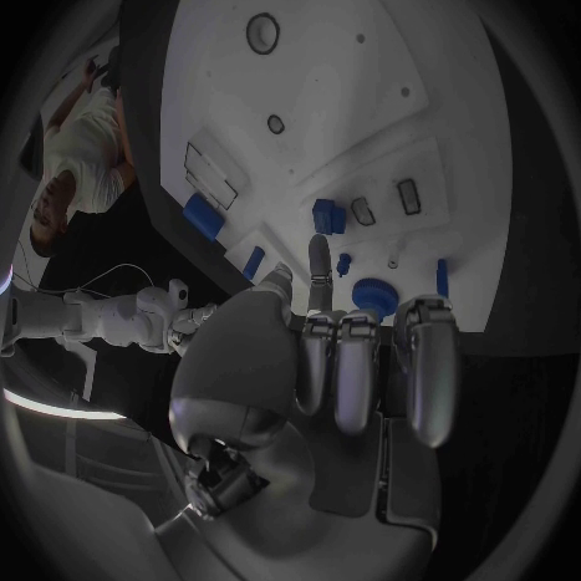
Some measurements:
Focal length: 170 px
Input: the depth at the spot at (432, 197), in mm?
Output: about 81 mm
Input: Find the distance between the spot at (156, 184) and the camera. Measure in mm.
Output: about 248 mm
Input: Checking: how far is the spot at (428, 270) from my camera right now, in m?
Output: about 0.131 m
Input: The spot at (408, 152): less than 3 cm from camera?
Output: no
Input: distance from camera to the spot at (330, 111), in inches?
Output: about 3.0 in
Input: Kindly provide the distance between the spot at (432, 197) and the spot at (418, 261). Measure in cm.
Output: about 6.5 cm
